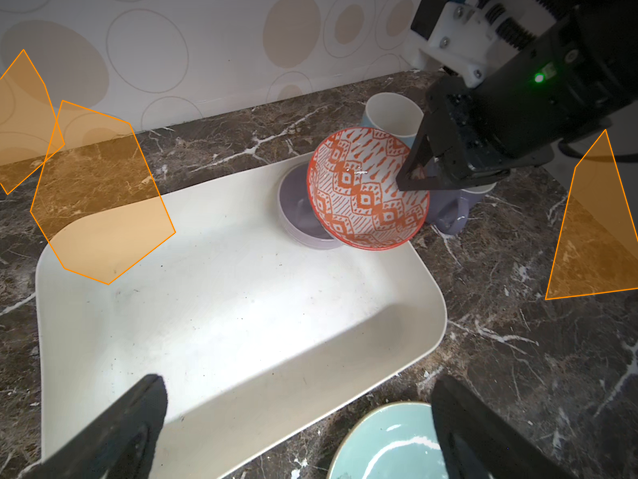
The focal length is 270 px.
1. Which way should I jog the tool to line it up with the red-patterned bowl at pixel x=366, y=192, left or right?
right
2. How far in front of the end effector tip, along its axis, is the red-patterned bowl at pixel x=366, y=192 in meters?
0.224 metres
